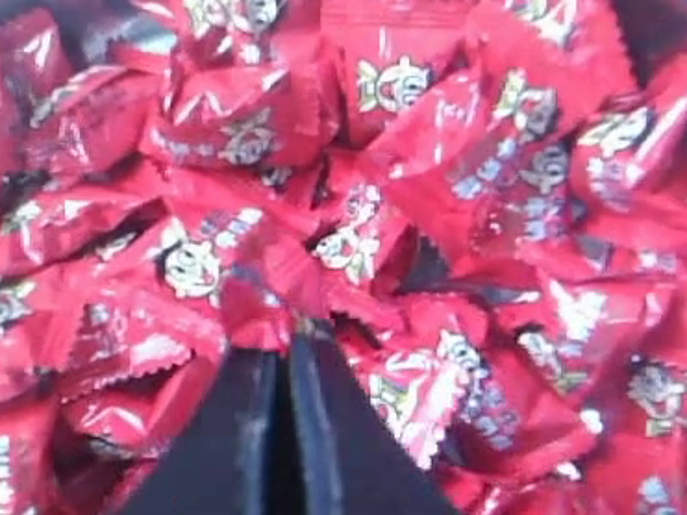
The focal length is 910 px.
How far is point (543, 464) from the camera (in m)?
0.182
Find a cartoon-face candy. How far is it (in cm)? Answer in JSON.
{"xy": [395, 87], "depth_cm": 17.9}
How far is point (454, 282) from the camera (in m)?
0.191
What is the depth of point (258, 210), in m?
0.185
